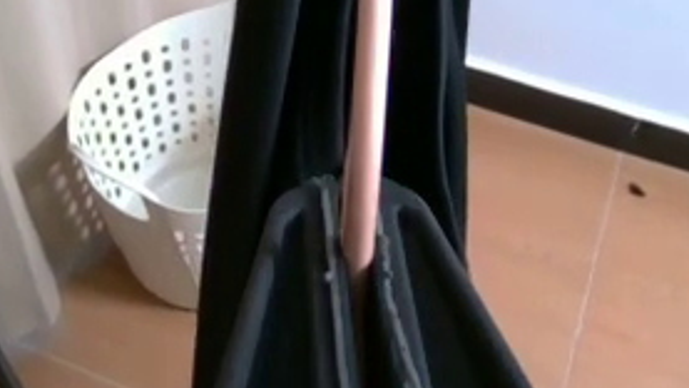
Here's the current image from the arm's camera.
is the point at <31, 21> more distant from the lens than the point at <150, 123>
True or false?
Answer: false
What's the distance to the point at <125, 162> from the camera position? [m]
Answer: about 1.26 m
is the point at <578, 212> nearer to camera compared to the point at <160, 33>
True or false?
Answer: false
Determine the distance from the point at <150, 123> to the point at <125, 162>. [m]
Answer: about 0.08 m
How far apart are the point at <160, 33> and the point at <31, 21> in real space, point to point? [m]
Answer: about 0.32 m
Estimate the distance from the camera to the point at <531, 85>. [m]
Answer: about 1.57 m
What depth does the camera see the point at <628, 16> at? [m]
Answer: about 1.40 m
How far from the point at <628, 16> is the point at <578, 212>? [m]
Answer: about 0.35 m
